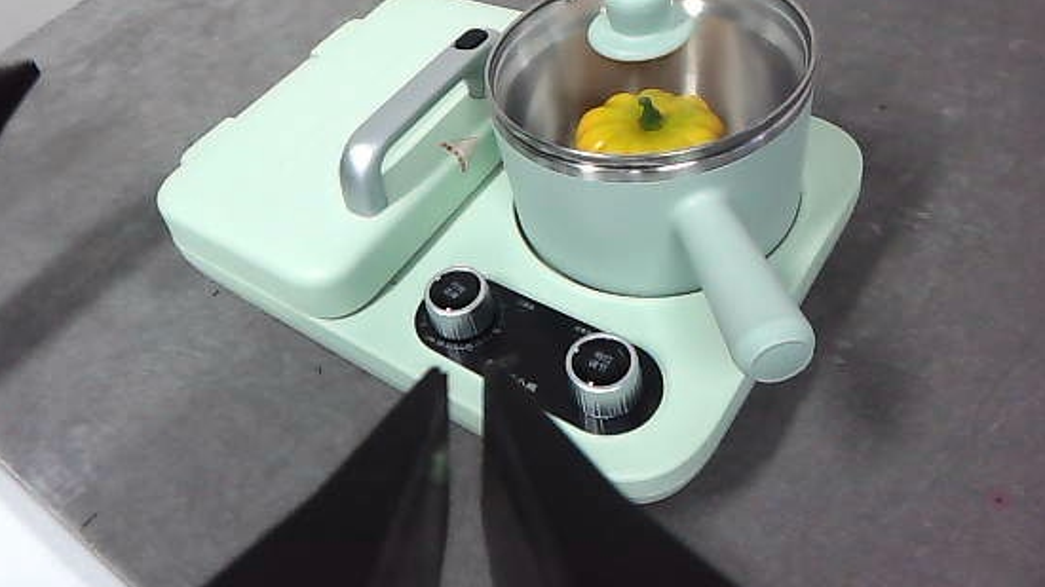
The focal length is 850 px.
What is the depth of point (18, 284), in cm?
62.0
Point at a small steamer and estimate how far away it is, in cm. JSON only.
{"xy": [646, 183], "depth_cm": 37.3}
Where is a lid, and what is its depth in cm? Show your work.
Location: (654, 42)
Edges: (489, 85), (813, 58)
Span in pixels = sqrt((813 - 489)^2 + (85 - 58)^2) = 325 px
Real span ≈ 15.2 cm
Distance from the camera = focal length * real span / span in pixels = 850 * 15.2 / 325 = 39.8 cm
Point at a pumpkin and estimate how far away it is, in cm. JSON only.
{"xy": [650, 122], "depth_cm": 42.2}
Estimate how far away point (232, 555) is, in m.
0.432
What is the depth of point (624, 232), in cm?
39.6
